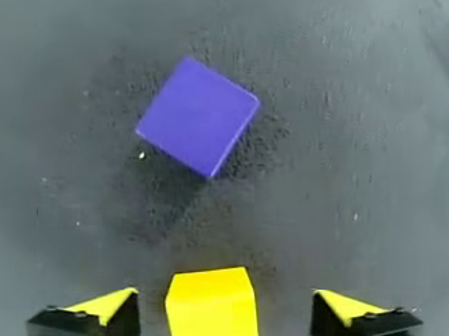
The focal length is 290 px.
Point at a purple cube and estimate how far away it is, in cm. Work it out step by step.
Position in the image: (199, 117)
Opposite edges: (172, 157), (224, 75)
Span in pixels = √((224 − 172)² + (157 − 75)²) = 97 px
Physical span ≈ 3.1 cm
Distance from the camera = focal length × physical span ÷ span in pixels = 290 × 3.1 ÷ 97 = 9.3 cm
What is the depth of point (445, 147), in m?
0.12
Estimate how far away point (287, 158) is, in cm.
12.0
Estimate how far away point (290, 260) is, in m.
0.12
